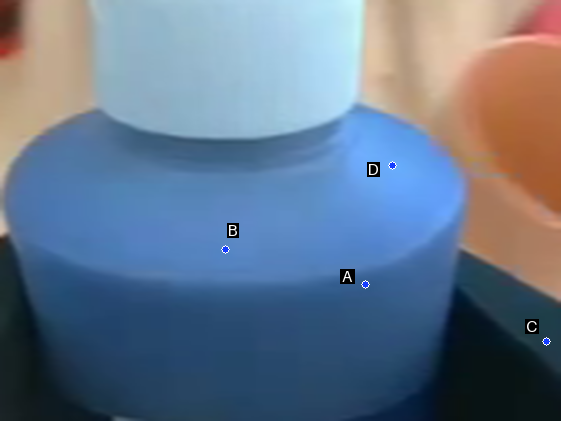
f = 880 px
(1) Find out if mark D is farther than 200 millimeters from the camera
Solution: no
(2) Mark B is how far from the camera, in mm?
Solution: approx. 76 millimeters
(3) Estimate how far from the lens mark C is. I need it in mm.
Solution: approx. 79 millimeters
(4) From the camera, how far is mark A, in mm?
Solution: approx. 78 millimeters
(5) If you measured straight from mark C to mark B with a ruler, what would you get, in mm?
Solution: approx. 29 millimeters
